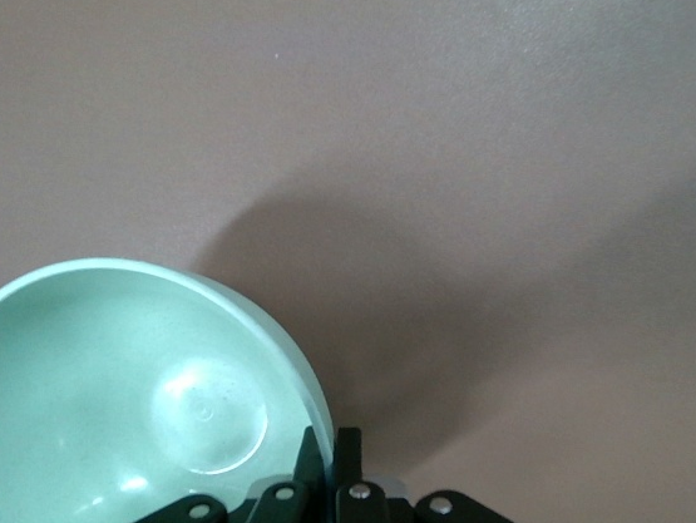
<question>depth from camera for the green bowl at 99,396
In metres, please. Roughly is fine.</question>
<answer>0.19 metres</answer>
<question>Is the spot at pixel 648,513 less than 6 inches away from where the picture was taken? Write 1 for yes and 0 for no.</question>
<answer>0</answer>
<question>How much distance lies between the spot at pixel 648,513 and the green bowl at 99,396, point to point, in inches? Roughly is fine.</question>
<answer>9 inches</answer>
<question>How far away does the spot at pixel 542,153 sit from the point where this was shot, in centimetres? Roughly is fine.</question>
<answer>19 centimetres</answer>
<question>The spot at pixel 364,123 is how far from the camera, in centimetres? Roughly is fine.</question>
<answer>20 centimetres</answer>
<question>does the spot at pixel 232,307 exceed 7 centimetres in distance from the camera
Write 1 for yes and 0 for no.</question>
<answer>1</answer>
